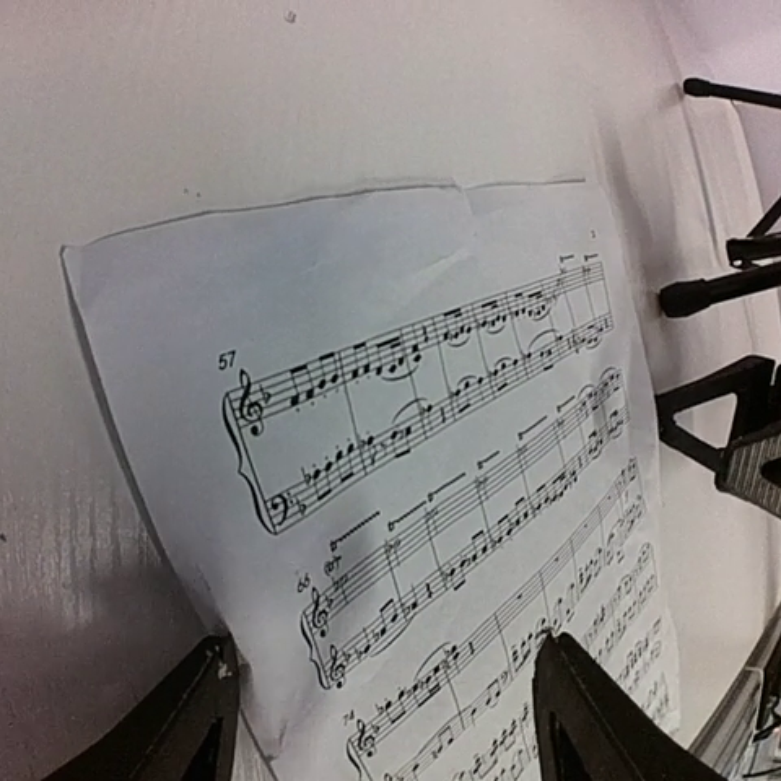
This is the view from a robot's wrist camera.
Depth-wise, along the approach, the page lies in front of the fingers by 5 centimetres.
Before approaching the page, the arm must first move 0 centimetres left and 3 centimetres up.
